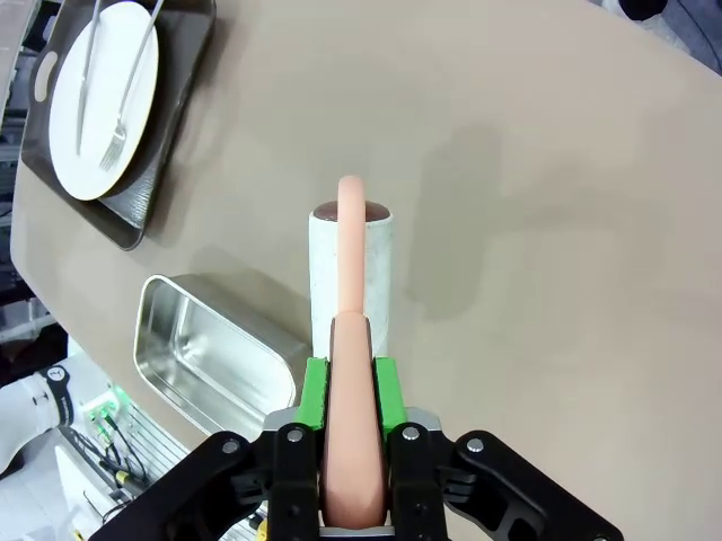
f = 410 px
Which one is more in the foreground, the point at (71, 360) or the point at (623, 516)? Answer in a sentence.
It looks like the point at (623, 516) is nearer.
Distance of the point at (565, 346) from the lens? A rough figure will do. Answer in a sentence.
The point at (565, 346) sits about 28 centimeters away.
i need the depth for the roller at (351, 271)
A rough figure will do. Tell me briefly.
Approximately 17 centimeters.
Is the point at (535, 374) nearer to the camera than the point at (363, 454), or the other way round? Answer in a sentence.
The closer one is the point at (363, 454).
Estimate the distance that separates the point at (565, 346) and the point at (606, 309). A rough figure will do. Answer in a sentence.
It comes to 4 centimeters.
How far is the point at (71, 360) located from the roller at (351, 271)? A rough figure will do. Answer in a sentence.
That's roughly 80 centimeters.
